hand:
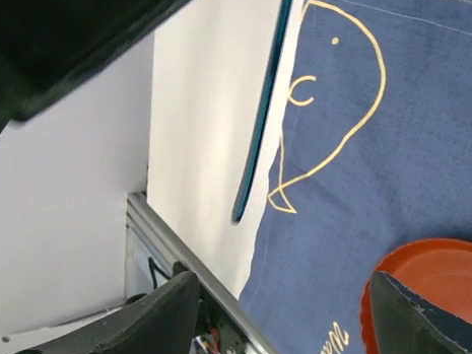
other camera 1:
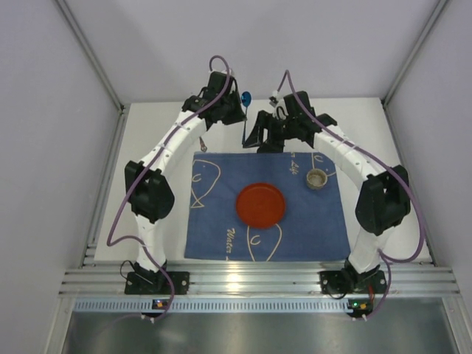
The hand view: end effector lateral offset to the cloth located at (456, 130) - right 12 cm
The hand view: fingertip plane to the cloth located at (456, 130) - 15 cm
